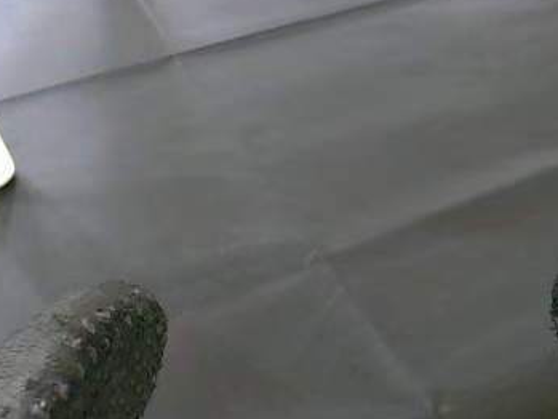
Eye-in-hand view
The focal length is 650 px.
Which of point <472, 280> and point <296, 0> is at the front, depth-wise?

point <472, 280>

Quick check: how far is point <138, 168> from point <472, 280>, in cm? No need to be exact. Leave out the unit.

15

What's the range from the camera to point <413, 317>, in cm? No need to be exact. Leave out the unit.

20

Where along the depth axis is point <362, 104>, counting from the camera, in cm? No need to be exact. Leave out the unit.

31

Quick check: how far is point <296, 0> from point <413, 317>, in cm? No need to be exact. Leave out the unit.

29

